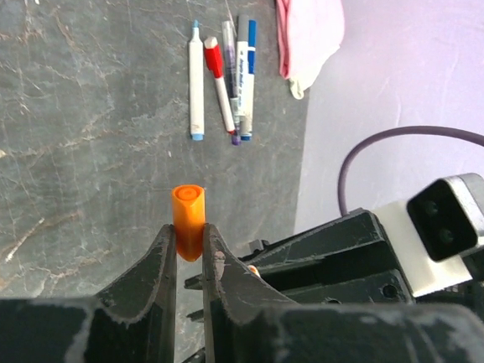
Query: How far away does the orange pen cap sit from the point where this was shot?
(A) 5.2 in
(B) 9.2 in
Result: A
Query: 1 in of clearance, enough for the orange pen cap?
(A) No
(B) Yes
Result: B
